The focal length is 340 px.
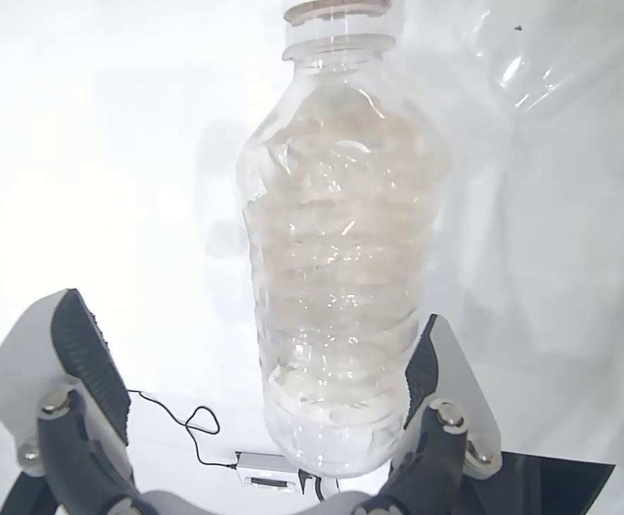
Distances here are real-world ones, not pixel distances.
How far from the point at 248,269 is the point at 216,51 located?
0.316 ft

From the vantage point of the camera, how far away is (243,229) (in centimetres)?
16.7

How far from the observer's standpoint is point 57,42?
0.448 ft

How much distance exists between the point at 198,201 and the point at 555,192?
0.152 m

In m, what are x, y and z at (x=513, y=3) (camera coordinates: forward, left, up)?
(0.125, -0.067, 0.084)

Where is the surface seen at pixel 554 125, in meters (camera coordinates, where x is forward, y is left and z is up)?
(0.139, -0.089, 0.048)

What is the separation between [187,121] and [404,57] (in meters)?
0.089

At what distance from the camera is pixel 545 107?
137mm

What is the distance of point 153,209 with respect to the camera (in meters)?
0.166

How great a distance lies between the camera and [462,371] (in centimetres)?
10.6

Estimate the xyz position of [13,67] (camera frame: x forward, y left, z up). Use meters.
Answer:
(0.142, 0.139, 0.091)

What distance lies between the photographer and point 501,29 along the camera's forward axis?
0.129 metres

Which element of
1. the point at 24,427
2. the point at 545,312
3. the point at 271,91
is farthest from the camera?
the point at 545,312

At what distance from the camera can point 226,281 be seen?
0.180 metres

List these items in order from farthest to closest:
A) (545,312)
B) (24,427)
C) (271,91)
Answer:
(545,312) → (271,91) → (24,427)

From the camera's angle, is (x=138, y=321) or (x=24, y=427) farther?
(x=138, y=321)

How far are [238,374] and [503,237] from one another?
0.531ft

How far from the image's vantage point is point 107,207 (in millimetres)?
168

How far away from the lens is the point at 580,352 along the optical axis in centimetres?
17.7

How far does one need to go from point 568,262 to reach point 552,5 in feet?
0.323

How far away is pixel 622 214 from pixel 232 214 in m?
0.165

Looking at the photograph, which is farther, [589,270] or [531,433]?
[531,433]

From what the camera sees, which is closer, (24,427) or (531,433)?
(24,427)
